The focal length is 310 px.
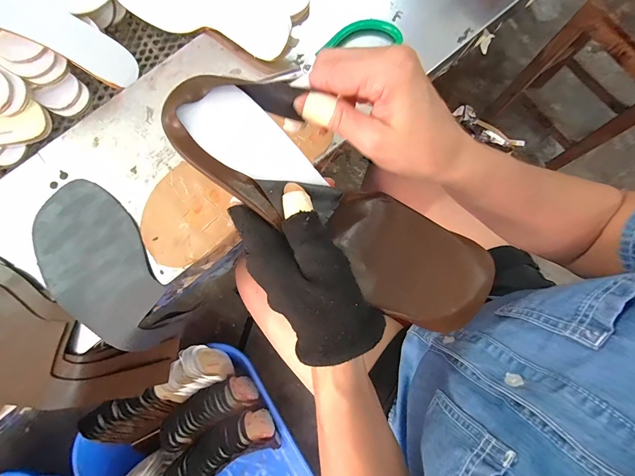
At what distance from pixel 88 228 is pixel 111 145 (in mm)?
105

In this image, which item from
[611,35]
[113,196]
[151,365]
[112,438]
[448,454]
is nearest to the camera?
[448,454]

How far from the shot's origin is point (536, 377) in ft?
0.667

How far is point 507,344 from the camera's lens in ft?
0.767

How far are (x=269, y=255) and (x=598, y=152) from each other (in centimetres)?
142.1

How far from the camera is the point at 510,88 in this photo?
1.005 meters

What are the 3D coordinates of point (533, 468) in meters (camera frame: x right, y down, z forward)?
(0.115, 0.123, 0.166)

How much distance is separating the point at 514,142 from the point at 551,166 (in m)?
0.188

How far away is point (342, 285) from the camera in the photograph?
0.603 ft

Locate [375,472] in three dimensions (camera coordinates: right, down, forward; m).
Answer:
(0.041, 0.166, 0.220)

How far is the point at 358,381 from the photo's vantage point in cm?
21.5

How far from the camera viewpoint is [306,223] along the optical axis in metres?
0.183

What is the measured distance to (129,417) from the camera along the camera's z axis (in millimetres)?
777

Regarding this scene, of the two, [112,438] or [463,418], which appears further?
[112,438]

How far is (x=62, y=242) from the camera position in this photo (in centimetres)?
35.2

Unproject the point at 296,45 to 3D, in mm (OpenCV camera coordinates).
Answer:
(-27, -243, 394)

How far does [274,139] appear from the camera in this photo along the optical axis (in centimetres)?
19.4

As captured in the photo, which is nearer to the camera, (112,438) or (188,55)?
(188,55)

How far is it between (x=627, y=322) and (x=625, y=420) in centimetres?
5.4

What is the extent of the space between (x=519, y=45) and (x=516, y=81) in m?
0.394

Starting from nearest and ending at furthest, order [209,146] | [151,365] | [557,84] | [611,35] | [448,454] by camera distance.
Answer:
[209,146], [448,454], [151,365], [611,35], [557,84]

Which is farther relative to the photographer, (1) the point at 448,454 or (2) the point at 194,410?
(2) the point at 194,410

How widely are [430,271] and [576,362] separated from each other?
0.100 m
